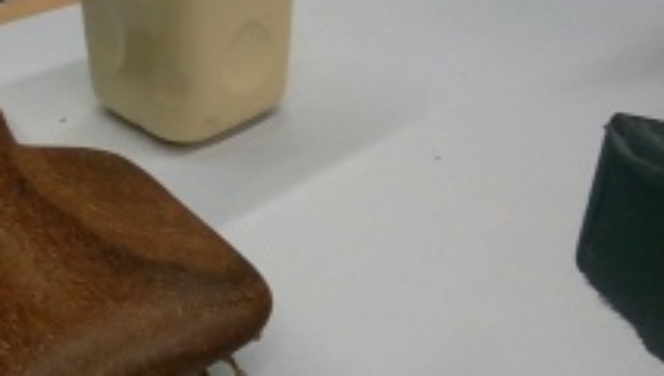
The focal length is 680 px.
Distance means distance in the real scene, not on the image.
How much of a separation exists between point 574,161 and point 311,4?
0.23 m

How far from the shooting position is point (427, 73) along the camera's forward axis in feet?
1.36

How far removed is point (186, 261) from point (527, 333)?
0.12 m

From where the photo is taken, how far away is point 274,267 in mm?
257

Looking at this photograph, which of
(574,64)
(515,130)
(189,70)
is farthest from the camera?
(574,64)

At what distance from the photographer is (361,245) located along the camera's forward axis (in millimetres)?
273

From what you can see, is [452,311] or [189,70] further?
[189,70]

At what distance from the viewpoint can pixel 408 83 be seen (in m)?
0.40

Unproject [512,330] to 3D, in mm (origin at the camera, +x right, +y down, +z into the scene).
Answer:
(59, 48, 246)

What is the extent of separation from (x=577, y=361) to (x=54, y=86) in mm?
289

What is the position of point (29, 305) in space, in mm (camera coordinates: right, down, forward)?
(-78, 31, 166)

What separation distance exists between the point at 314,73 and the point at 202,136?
11.2cm

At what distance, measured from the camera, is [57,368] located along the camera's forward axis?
0.15 m

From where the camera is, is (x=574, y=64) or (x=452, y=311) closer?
(x=452, y=311)

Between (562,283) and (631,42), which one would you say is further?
(631,42)

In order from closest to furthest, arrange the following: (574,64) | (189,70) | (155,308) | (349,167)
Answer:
(155,308) → (189,70) → (349,167) → (574,64)

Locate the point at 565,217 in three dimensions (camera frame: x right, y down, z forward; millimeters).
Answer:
(95, 12, 304)

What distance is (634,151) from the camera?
3.41 inches

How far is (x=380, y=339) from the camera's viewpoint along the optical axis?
0.23 m

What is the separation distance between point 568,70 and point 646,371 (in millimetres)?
234

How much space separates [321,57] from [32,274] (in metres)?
0.28

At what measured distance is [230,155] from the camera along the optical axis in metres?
0.32

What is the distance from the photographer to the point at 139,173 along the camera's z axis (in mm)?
236
